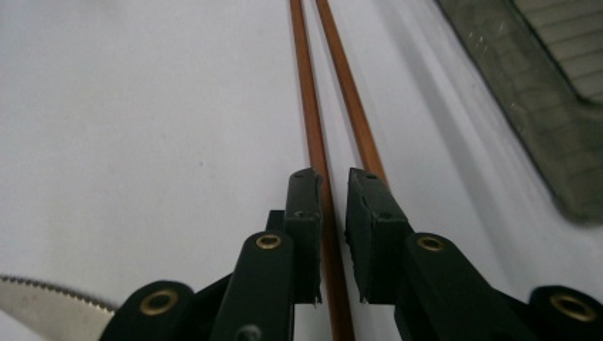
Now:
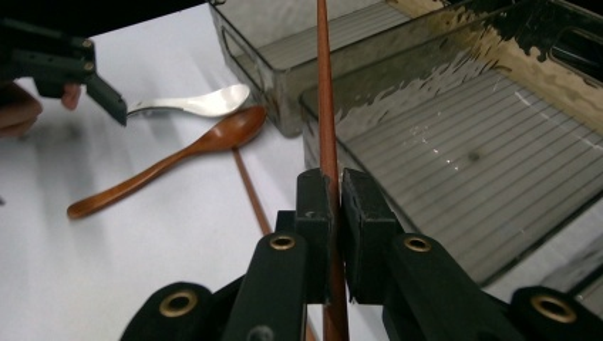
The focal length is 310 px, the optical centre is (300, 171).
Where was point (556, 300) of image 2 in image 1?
on the gripper
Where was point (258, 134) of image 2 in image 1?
out of view
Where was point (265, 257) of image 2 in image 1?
on the gripper
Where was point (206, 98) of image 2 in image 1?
out of view
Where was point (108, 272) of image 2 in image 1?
[93, 47]
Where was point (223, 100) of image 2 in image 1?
out of view
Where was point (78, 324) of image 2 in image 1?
[41, 104]
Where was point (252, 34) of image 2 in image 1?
out of view
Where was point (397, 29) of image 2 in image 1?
out of view
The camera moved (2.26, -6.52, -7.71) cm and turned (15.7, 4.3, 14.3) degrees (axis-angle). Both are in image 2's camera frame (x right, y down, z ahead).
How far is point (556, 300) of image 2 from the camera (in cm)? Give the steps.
In image 1: it moves with the camera, so can't triangulate
Estimated depth: about 5.5 cm
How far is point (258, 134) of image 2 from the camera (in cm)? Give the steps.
In image 1: out of view, so can't triangulate
Estimated depth: about 29.3 cm
